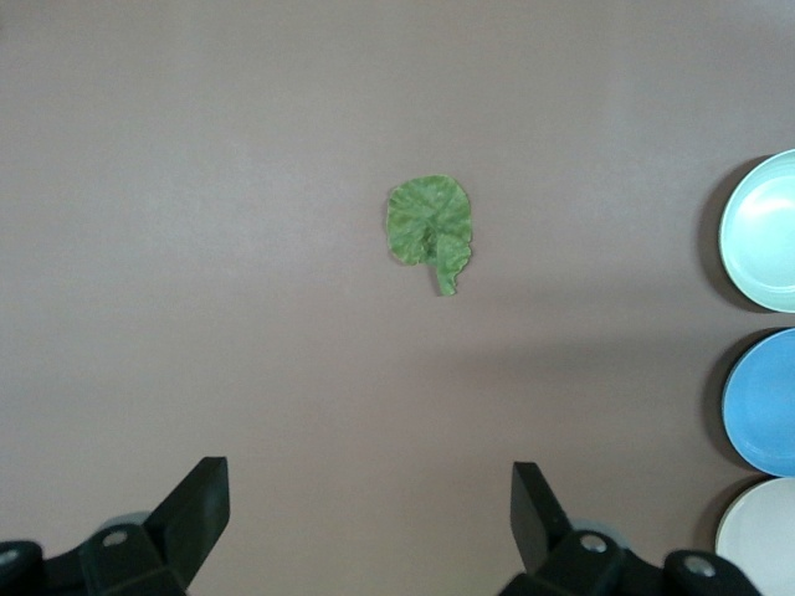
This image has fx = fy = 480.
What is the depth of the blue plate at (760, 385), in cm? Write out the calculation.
True size ~ 16.5 cm
Edges: (758, 343), (758, 468)
Size in the image = 468 - 343 = 125 px
Distance = focal length * true size / size in the image = 480 * 16.5 / 125 = 63.4 cm
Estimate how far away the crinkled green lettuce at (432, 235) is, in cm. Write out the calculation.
True size ~ 10.3 cm
Edges: (388, 235), (471, 235)
Size in the image = 471 - 388 = 83 px
Distance = focal length * true size / size in the image = 480 * 10.3 / 83 = 59.6 cm
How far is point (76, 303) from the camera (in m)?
0.61
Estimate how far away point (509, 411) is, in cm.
62.7
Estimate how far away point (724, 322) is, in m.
0.62
